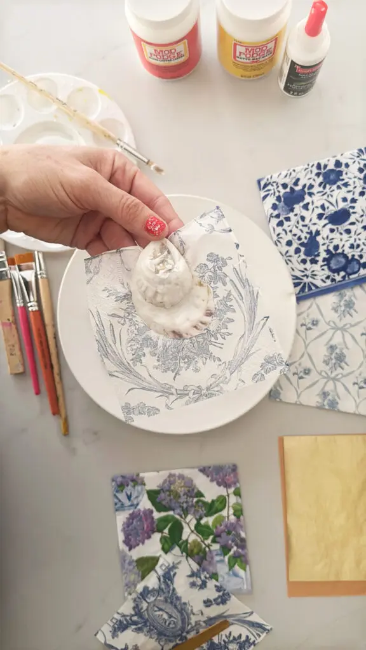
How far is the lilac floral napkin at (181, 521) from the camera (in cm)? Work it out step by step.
Edges: (116, 527), (245, 527)
Actual span across the line of sight ≈ 17.2 cm
Apparent span = 245 − 116 = 129 px
Focal length ≈ 520 px
Depth = focal length × actual span ÷ apparent span = 520 × 17.2 ÷ 129 = 69.3 cm
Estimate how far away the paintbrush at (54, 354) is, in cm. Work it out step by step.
Edges: (39, 252), (65, 435)
Actual span across the line of sight ≈ 25.4 cm
Apparent span = √((65 − 39)² + (435 − 252)²) = 185 px
Depth = focal length × actual span ÷ apparent span = 520 × 25.4 ÷ 185 = 71.4 cm
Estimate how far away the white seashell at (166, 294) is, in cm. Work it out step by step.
Edges: (140, 252), (201, 330)
Actual span across the line of sight ≈ 11.1 cm
Apparent span = √((201 − 140)² + (330 − 252)²) = 99 px
Depth = focal length × actual span ÷ apparent span = 520 × 11.1 ÷ 99 = 58.3 cm
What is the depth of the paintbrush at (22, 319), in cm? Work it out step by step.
Edges: (11, 259), (37, 395)
Actual span across the line of sight ≈ 19.1 cm
Apparent span = √((37 − 11)² + (395 − 259)²) = 138 px
Depth = focal length × actual span ÷ apparent span = 520 × 19.1 ÷ 138 = 72.0 cm
